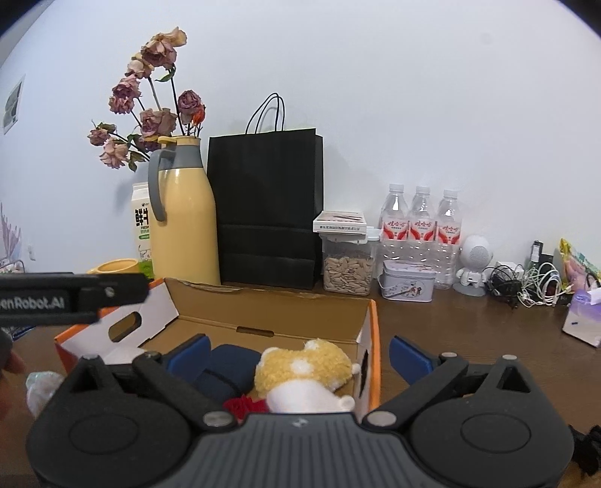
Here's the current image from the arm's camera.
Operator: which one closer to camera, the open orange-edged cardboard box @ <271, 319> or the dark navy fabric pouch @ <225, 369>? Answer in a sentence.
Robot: The dark navy fabric pouch is closer.
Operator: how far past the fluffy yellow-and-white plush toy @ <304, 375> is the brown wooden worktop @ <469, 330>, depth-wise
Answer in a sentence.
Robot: The brown wooden worktop @ <469, 330> is farther by 0.170 m.
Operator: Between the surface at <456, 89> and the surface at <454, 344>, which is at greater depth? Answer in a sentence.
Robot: The surface at <456, 89> is more distant.
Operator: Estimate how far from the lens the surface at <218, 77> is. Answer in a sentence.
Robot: The surface at <218, 77> sits about 0.595 m away.
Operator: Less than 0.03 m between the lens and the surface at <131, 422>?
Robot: nope
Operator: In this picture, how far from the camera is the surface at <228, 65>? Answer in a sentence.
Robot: It's roughly 0.579 m from the lens.
